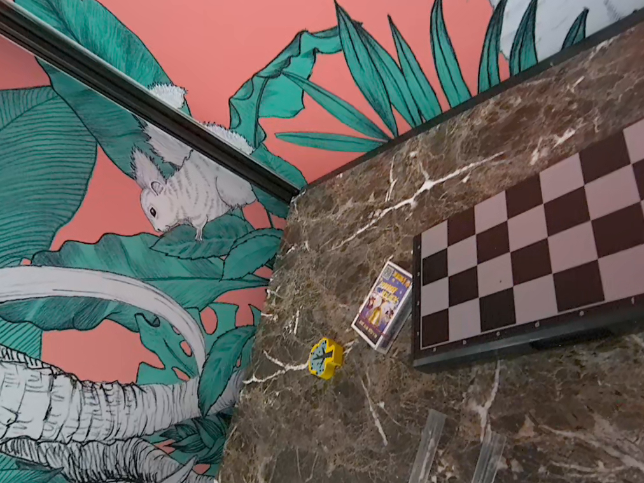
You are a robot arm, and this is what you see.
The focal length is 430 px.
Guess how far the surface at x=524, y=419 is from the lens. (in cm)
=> ~34 centimetres
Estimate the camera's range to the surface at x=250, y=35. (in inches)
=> ~23 inches
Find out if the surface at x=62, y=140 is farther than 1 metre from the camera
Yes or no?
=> no
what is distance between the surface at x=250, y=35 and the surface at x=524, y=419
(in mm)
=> ~526 millimetres
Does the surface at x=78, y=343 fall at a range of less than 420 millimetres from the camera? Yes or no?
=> no
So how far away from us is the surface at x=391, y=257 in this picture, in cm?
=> ~55 centimetres
